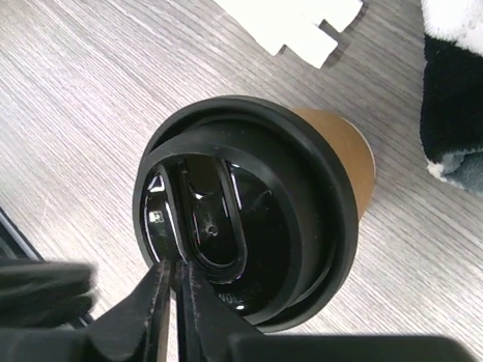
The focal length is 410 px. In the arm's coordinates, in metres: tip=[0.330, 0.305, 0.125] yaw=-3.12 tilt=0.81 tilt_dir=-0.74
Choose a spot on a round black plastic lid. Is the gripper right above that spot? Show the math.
Round black plastic lid: at (294, 234)
Going straight down, the gripper lands at: (174, 271)
Gap right in the picture ≈ 0.044 m
Gap up in the picture ≈ 0.025 m
Picture right, in the arm's axes = (cos(yaw), sin(yaw)) = (cos(-3.12), sin(-3.12)) = (-1.000, -0.022)
Picture up, in the arm's axes = (-sin(yaw), cos(yaw)) = (0.022, -1.000)
Move = gap right × picture right + gap up × picture up = 0.044 × (-1.000, -0.022) + 0.025 × (0.022, -1.000) = (-0.043, -0.026) m
Goal = tip + move = (0.330, 0.305) + (-0.043, -0.026) = (0.287, 0.279) m
Distance to move = √((-0.043)² + (-0.026)²) = 0.050 m
Lined up (within 0.02 m)? 0.050 ≥ 0.02, so no
